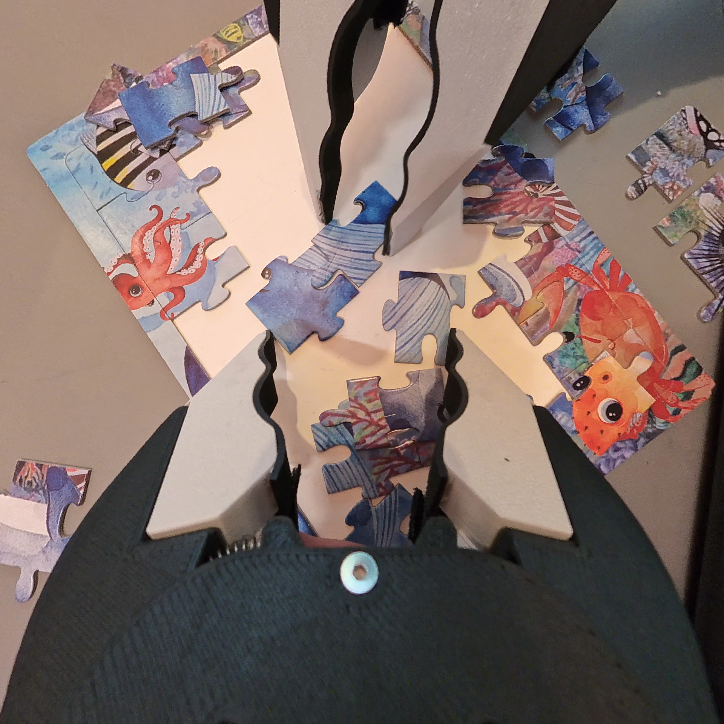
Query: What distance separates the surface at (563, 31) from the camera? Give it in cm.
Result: 7.2 cm
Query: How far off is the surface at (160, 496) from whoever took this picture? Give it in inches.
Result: 2.5 in
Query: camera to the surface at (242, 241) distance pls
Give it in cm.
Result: 15.7 cm
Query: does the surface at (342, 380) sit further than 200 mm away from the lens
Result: no
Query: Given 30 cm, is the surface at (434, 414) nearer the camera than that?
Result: yes
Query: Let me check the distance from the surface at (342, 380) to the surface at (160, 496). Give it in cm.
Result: 9.5 cm
